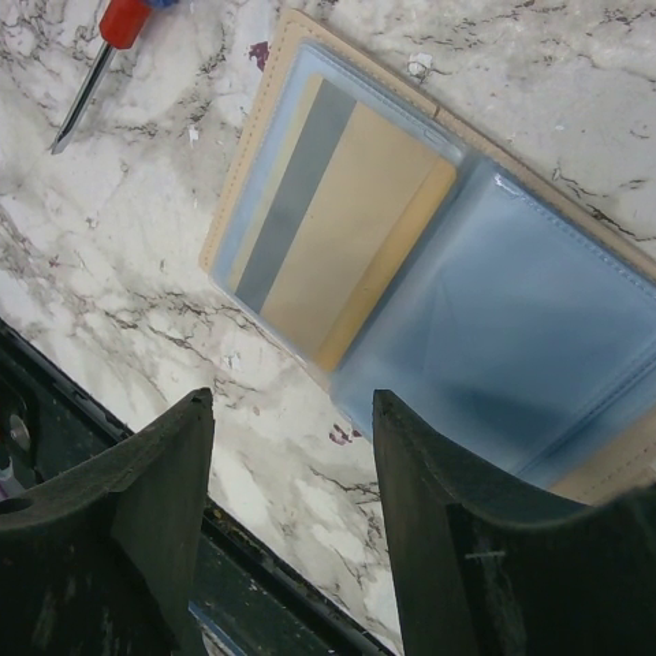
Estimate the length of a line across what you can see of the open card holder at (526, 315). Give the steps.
Physical size ≈ 15.7 cm
Edges: (239, 150), (655, 454)
Apparent size = √((655 − 239)² + (454 − 150)²) = 515 px
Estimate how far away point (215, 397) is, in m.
0.251
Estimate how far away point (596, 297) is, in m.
0.127
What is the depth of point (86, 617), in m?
0.067
